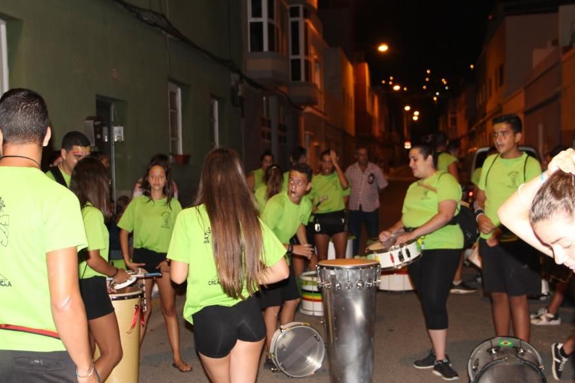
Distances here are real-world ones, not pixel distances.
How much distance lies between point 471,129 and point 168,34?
1832 inches

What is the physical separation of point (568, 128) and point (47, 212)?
1813 centimetres

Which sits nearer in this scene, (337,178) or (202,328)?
(202,328)

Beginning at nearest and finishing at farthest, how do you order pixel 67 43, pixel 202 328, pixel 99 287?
pixel 202 328 → pixel 99 287 → pixel 67 43

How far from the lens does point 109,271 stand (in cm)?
448

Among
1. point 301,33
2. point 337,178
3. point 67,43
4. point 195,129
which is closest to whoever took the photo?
point 67,43

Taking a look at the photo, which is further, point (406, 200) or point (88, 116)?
point (88, 116)

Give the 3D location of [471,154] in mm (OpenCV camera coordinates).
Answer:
(4450, -883, 15421)

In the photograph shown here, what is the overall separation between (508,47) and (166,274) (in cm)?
3061

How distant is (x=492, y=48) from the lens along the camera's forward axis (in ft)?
128

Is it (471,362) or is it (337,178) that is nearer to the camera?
(471,362)

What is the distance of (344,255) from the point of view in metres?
9.76

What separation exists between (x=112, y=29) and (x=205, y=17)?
478cm

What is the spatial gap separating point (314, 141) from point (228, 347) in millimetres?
26863

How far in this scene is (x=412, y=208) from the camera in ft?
19.8

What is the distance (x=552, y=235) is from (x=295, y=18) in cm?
2274

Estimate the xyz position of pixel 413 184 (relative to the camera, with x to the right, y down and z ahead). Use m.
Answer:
(1.24, -0.07, 6.28)

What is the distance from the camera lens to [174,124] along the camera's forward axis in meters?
13.2

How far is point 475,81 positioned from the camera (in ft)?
175

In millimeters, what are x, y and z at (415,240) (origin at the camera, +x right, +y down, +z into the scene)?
(1138, 435, 5662)

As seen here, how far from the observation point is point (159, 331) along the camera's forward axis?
7.70m

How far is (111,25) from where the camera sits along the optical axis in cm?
985

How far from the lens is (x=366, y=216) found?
1137 centimetres
